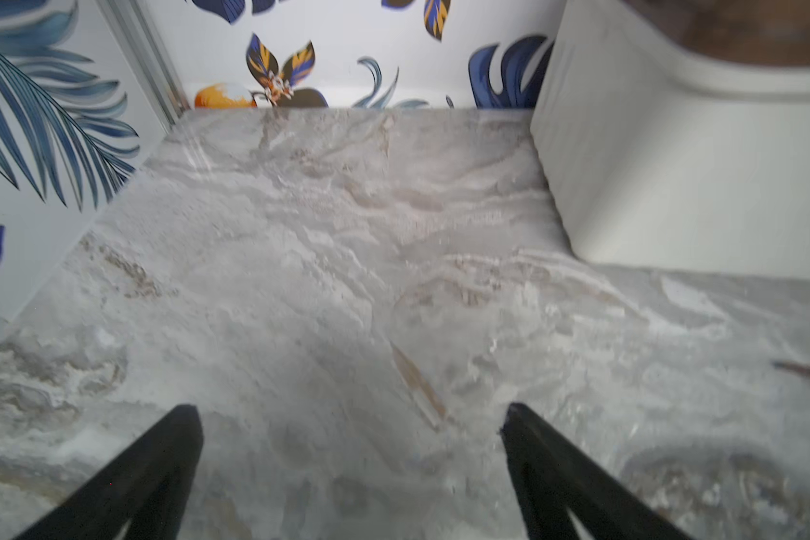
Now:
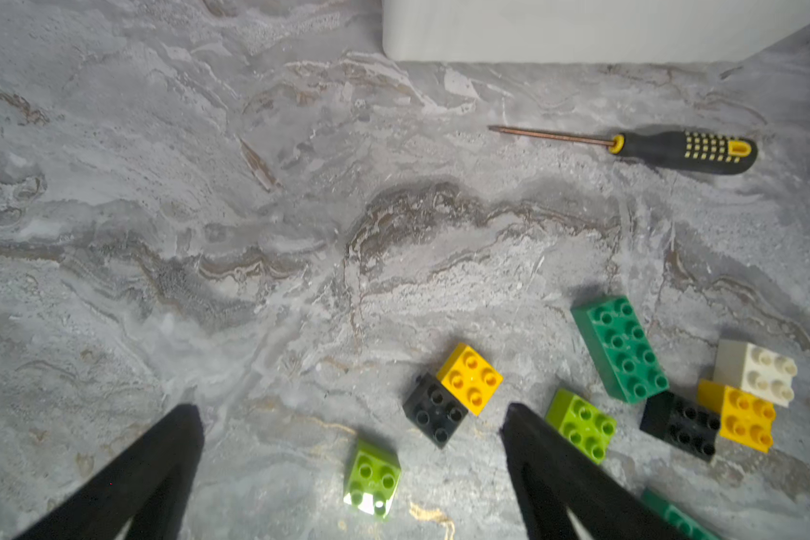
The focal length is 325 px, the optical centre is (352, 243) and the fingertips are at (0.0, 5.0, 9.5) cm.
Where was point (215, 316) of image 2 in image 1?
out of view
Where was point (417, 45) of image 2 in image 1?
[630, 247]
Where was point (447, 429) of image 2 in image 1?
out of view
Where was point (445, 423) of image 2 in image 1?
out of view
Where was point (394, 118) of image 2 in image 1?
[610, 335]
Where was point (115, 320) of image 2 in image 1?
out of view
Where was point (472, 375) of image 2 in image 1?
out of view
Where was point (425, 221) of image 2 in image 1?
[746, 536]
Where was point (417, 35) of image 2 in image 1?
[633, 237]
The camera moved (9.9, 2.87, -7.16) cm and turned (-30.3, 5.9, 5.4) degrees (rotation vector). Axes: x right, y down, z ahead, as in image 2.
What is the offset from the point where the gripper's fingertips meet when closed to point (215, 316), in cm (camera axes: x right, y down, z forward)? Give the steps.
Match in image 1: out of view, so can't triangulate
Depth: about 25.7 cm
Right of the camera: about -10.8 cm
Down from the camera: about 5.4 cm
Offset = (right, down, depth) - fingertips = (-10.8, 5.4, 25.7) - (0.0, 5.0, 9.5) = (-10.8, 0.4, 16.2) cm
Would closing now pinch that exact spot? no
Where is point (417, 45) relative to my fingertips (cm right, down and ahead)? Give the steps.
Match in image 1: (630, 247)
Lens distortion: small
Without the rotation = (630, 247) rotated by (30.3, -5.9, -5.4) degrees = (606, 37)
Disparity in x = 606 - 417 = 189 px
Pixels from centre = 606 - 352 = 254 px
Depth = (focal length * move right - pixels from centre * move ahead) / disparity = (325 * 9.9 - 254 * (-7.16)) / 189 = (3217.5 - (-1818.64)) / 189 = 5036.14 / 189 = 26.6 cm
Right of the camera: about 5.3 cm
Down from the camera: about -15.1 cm
Offset = (right, down, depth) - fingertips = (5.3, -15.1, 26.6) - (0.0, 5.0, 9.5) = (5.3, -20.1, 17.1) cm
Would closing now pinch that exact spot? no
